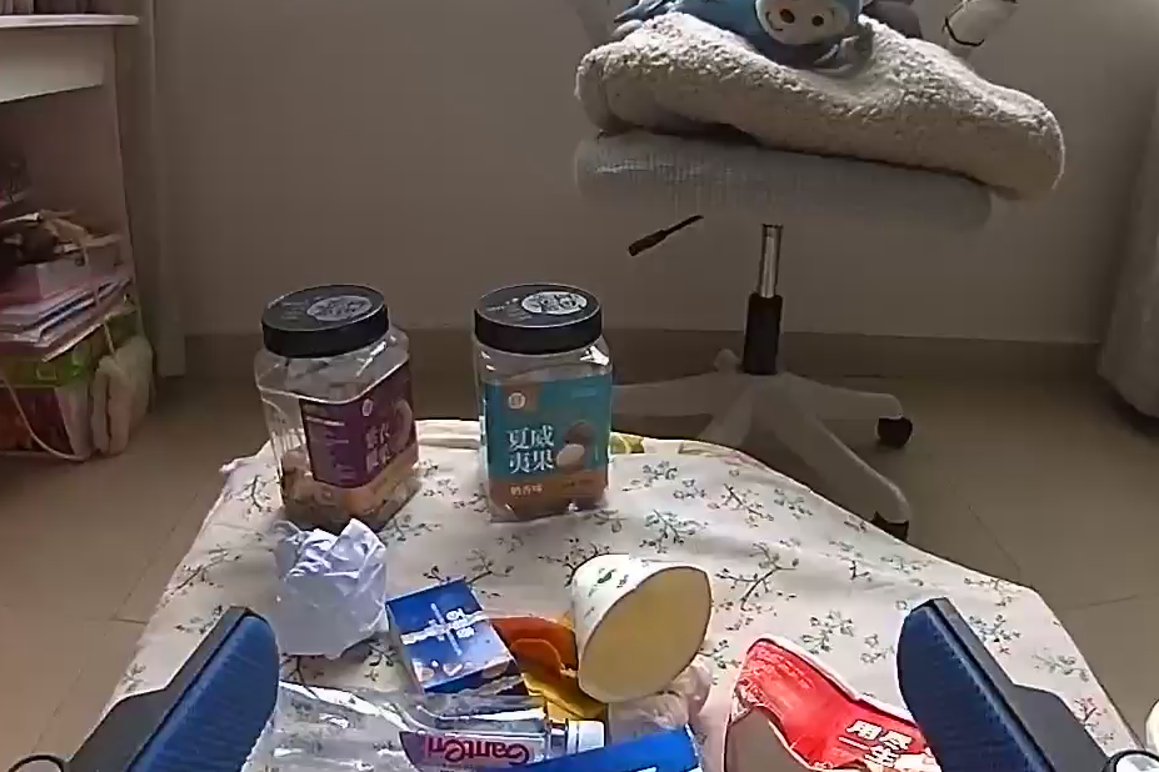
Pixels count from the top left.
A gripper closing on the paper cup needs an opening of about 2.7 inches.
